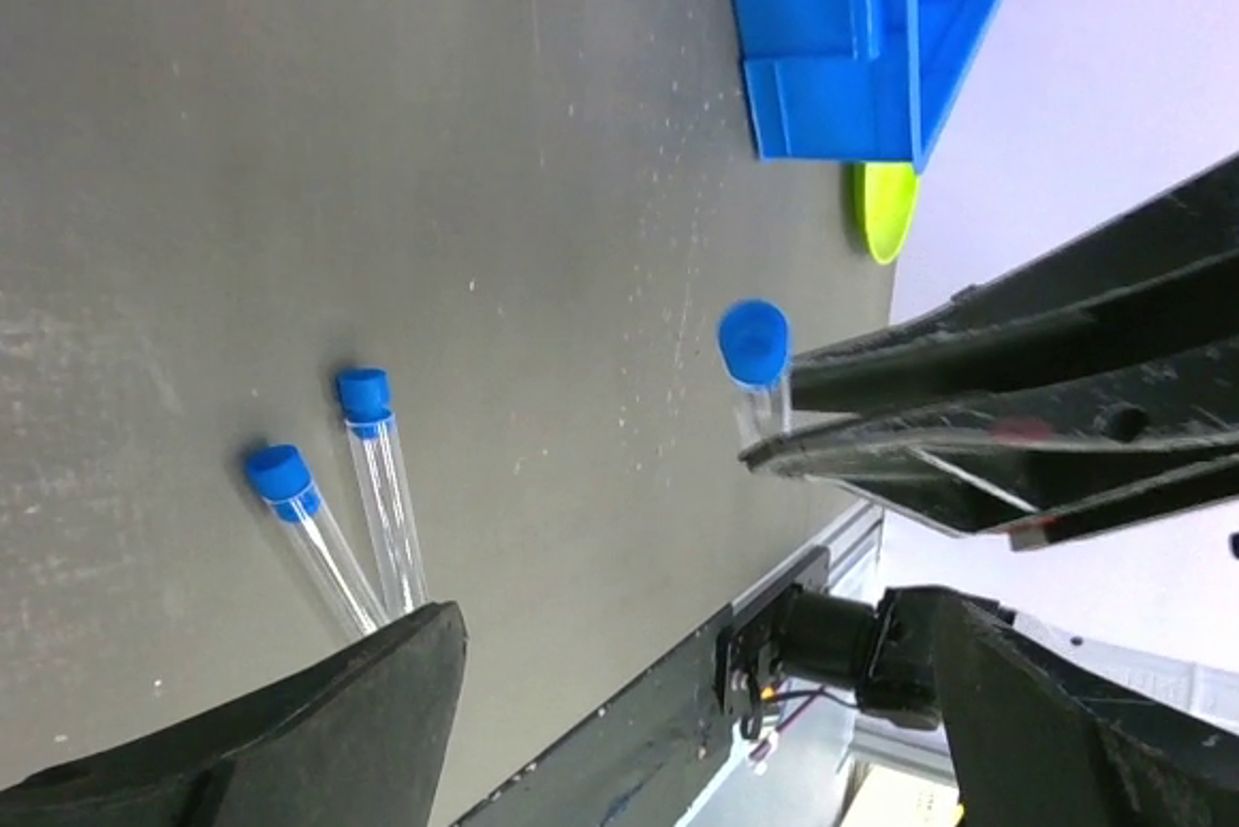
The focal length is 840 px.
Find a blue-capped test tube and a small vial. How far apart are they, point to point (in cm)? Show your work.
Blue-capped test tube: pixel (366, 394), depth ≈ 21.9 cm
Small vial: pixel (755, 332), depth ≈ 14.7 cm
Gap in the image plane ≈ 9.6 cm
Depth gap = 21.9 − 14.7 = 7.2 cm
Distance = √(gap in the image plane² + depth gap²) = √(9.6² + 7.2²) = 12.0 cm
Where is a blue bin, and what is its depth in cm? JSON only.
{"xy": [851, 80], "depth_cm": 37.4}
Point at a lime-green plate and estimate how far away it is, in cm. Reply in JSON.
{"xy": [887, 186], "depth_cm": 61.8}
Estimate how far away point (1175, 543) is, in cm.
75.1
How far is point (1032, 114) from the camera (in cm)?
70.6
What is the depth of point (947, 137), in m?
0.739
